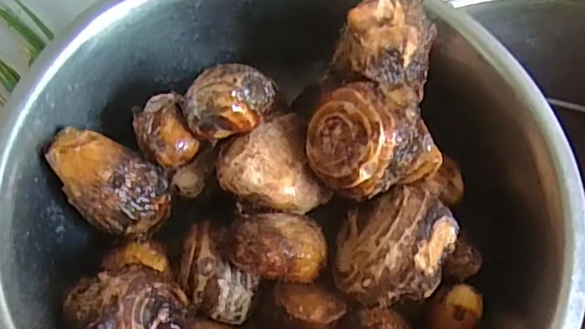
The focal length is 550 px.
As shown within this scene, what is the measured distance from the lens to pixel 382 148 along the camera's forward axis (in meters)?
0.186

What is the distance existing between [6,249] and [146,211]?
0.160 ft

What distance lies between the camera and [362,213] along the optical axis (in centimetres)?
20.0

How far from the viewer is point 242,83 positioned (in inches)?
7.68

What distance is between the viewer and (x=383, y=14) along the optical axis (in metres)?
0.192

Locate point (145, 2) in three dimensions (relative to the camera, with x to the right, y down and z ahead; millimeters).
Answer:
(-59, -64, 219)

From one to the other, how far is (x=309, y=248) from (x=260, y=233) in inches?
0.72

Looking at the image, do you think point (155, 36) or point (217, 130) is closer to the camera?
point (217, 130)

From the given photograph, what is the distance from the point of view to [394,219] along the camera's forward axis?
0.612 feet

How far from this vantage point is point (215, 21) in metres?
0.246

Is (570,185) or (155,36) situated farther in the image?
(155,36)

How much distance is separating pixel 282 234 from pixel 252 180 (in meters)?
0.023

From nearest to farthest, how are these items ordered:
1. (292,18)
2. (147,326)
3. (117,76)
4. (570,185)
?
(147,326) < (570,185) < (117,76) < (292,18)

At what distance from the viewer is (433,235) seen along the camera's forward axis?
0.607ft

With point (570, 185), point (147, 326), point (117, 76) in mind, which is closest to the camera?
point (147, 326)

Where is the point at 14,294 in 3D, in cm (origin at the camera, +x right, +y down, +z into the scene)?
(-8.6, 4.0, 17.0)

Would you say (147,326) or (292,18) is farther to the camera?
(292,18)

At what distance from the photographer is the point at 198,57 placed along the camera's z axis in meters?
0.257

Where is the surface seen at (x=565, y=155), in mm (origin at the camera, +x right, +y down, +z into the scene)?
(100, -3, 201)

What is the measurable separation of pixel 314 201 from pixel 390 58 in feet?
0.199

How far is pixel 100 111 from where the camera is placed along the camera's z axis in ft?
0.758

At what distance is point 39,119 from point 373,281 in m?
0.131

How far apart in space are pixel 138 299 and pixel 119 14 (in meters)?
0.110
